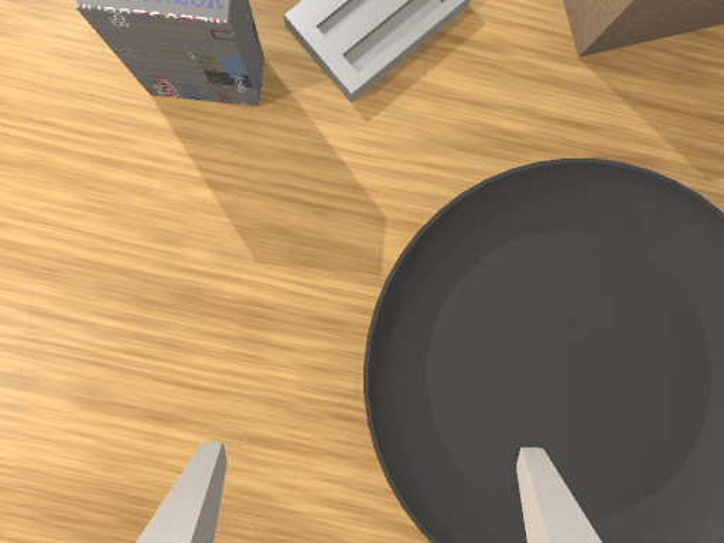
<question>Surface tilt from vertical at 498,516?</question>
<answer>69 degrees.</answer>
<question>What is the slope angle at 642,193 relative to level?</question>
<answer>36 degrees.</answer>
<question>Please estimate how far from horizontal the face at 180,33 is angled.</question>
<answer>90 degrees.</answer>
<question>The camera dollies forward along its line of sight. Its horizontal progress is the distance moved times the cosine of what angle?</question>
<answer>86 degrees.</answer>
